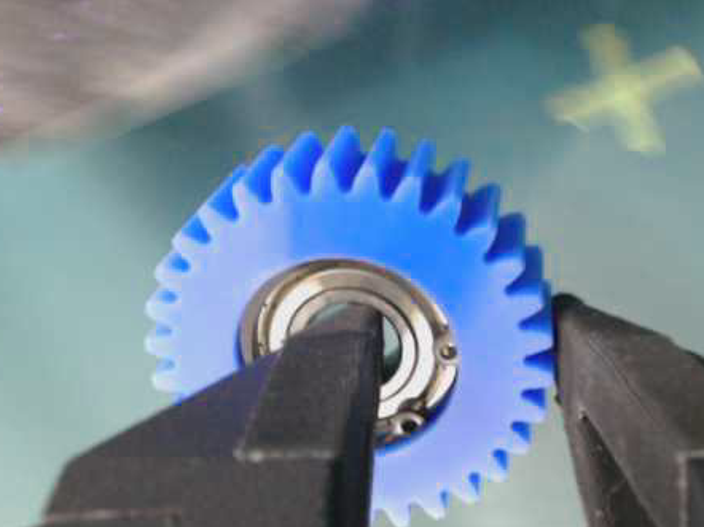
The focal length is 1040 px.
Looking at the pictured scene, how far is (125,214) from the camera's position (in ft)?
0.78

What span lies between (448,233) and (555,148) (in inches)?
2.61

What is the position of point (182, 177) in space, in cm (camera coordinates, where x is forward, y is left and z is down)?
(23.2, 3.7, -1.9)

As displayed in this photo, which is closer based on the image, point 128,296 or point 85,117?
point 85,117

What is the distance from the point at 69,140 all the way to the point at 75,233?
0.02m

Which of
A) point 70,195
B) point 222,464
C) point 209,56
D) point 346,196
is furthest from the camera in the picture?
point 70,195

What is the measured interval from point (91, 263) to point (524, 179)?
10.3cm

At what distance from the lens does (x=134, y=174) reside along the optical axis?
23.4 centimetres

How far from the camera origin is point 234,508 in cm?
8.9

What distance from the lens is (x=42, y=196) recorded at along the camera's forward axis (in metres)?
0.24

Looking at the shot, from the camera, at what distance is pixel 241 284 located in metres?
0.17

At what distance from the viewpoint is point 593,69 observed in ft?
0.67

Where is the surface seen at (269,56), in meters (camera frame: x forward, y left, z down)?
(0.216, 0.017, -0.043)

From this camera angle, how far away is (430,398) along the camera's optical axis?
16.8 centimetres

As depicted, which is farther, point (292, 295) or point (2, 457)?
point (2, 457)

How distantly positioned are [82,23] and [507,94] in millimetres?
84

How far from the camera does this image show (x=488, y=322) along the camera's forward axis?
0.16m

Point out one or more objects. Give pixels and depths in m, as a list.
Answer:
- small gear [488, 349]: 0.160 m
